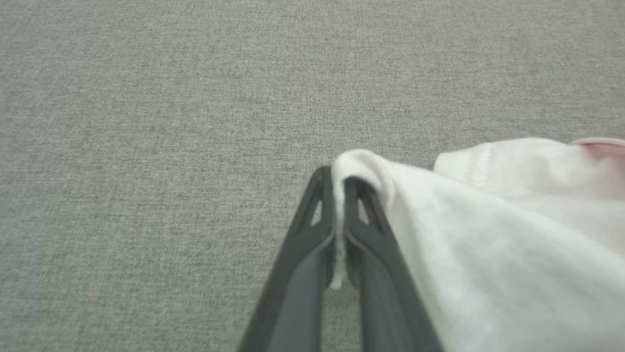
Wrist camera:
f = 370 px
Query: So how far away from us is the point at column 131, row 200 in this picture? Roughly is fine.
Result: The depth is 14 centimetres.
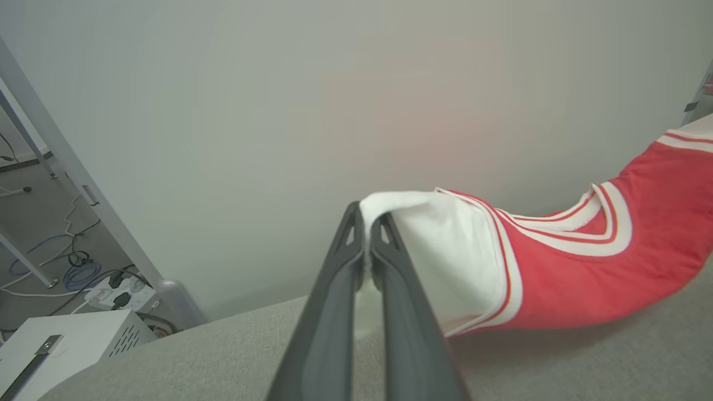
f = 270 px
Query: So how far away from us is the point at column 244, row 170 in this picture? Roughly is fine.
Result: The depth is 41 centimetres.
